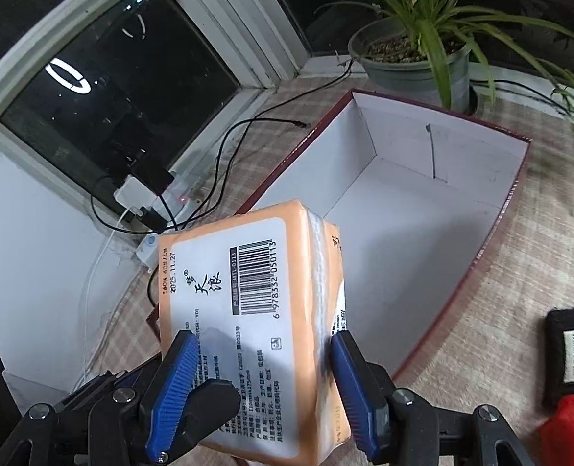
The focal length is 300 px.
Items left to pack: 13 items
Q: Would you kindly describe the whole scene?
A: A black and blue gripper holds an orange-edged package with a white label and a barcode, next to an open box with a white interior. Behind them are a potted plant with long green leaves, some black cables and a window. Part of something red and a black object can be seen at the right edge.
Q: How far back from the lens is the open white-lined box seen at <433, 193>? Answer in centimeters. Digits only.
A: 29.4
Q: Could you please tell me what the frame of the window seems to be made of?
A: White-painted metal or plastic
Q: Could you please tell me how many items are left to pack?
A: 13 items
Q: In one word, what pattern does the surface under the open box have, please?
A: Checked
